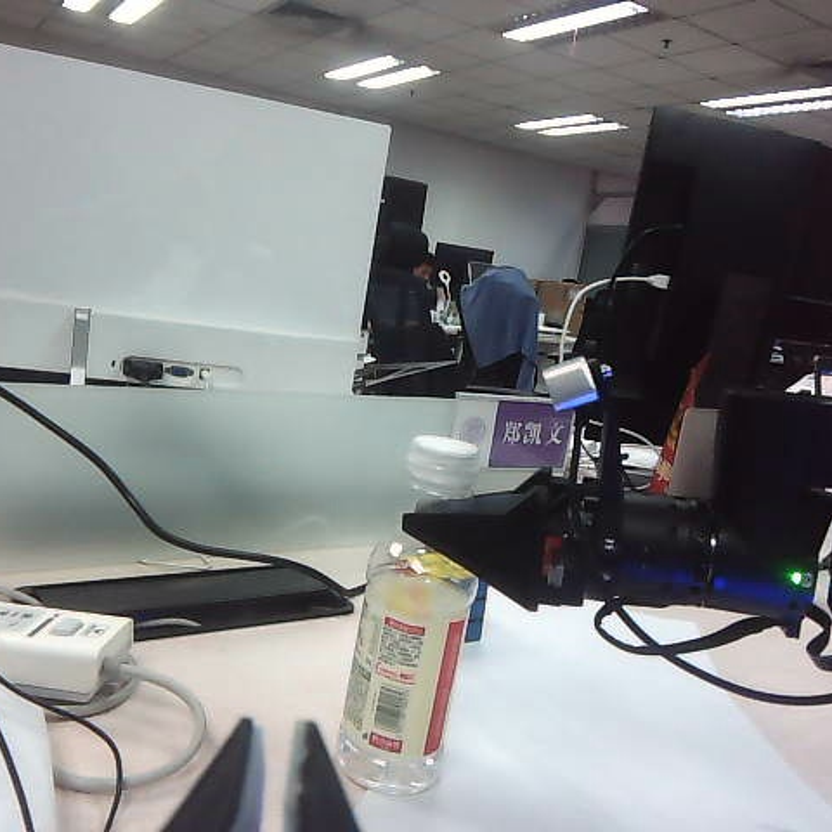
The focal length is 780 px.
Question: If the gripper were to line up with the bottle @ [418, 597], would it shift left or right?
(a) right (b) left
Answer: a

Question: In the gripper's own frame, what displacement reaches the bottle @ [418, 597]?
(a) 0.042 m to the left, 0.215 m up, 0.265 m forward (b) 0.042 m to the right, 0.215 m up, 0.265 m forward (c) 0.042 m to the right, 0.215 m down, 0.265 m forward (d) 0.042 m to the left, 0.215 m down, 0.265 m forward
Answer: c

